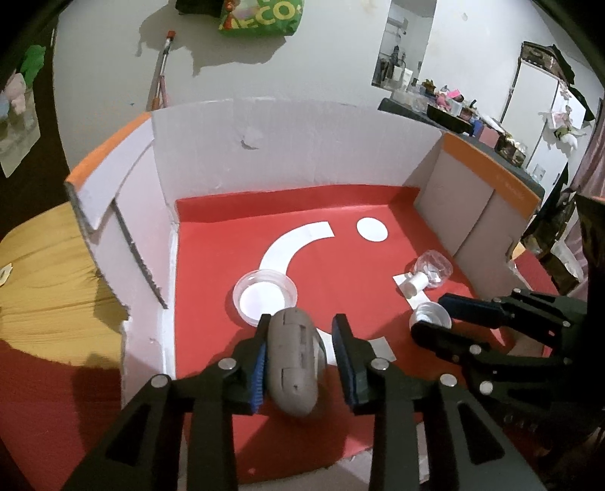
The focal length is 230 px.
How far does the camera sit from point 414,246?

Maybe 211 mm.

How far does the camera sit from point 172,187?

Maybe 167 mm.

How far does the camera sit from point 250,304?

Maybe 148 mm.

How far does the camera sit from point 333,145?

Maybe 184 mm.

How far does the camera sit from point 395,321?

Maybe 156 mm.

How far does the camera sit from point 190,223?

Maybe 193 mm.

